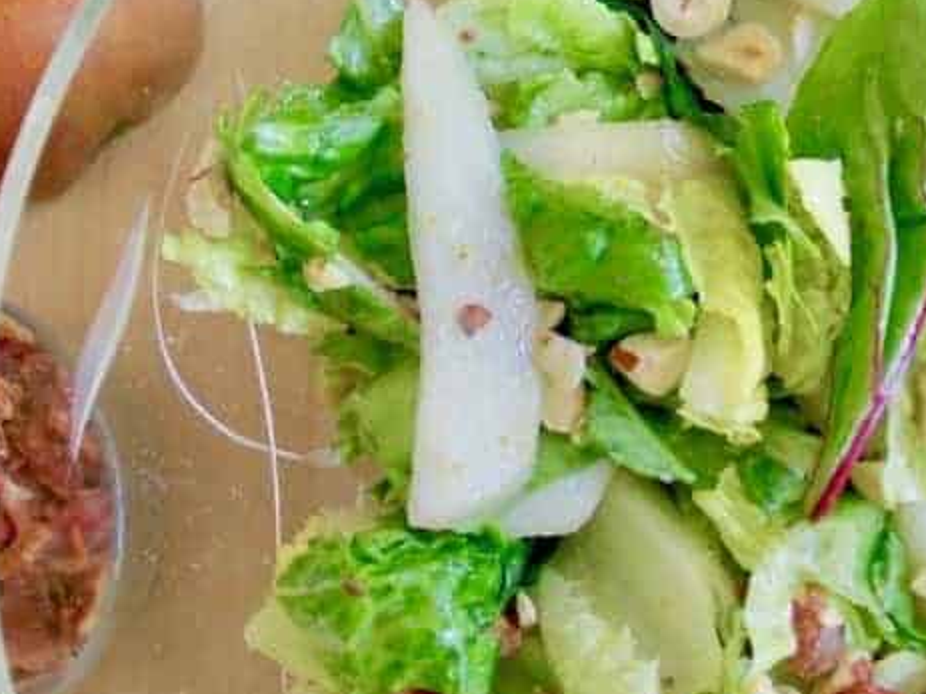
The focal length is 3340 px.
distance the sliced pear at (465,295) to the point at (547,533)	5.1 cm
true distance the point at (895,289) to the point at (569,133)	7.4 cm
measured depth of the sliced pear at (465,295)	66.1 cm
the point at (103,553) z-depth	71.7 cm
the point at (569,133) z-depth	67.6 cm
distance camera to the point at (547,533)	66.7 cm
